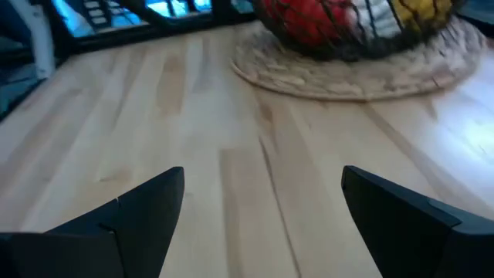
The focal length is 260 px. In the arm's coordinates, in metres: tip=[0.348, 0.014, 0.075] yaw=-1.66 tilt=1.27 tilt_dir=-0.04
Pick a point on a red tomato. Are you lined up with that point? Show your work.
Red tomato: at (302, 25)
Where the gripper would land, going straight down: (283, 272)
Error right in the picture ≈ 0.059 m
Error up in the picture ≈ 0.269 m
Picture right, in the arm's axes = (cos(yaw), sin(yaw)) = (cos(-1.66), sin(-1.66)) = (-0.089, -0.996)
Picture up, in the arm's axes = (-sin(yaw), cos(yaw)) = (0.996, -0.089)
Move = error right × picture right + error up × picture up = 0.059 × (-0.089, -0.996) + 0.269 × (0.996, -0.089) = (0.263, -0.083) m
Goal = tip + move = (0.348, 0.014) + (0.263, -0.083) = (0.611, -0.069) m
Distance to move = √(0.263² + (-0.083)²) = 0.276 m
Lined up (within 0.02 m)? 0.276 ≥ 0.02, so no
